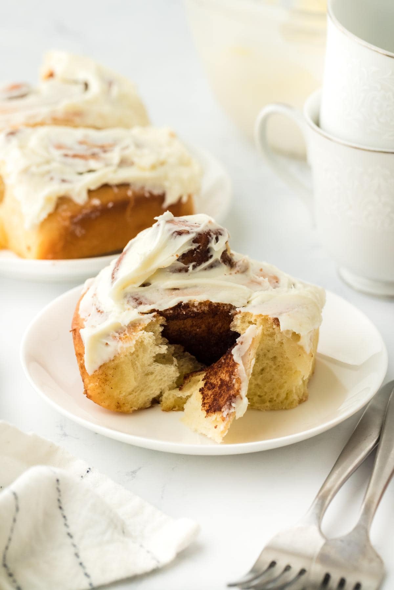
range the small round plate near (251, 431) to the frosted cinnamon roll near (196, 328)	5.4 centimeters
the frosted cinnamon roll near (196, 328) z distance from camera	47.6 centimeters
the small round plate near (251, 431) depth (from camera)	45.4 centimeters
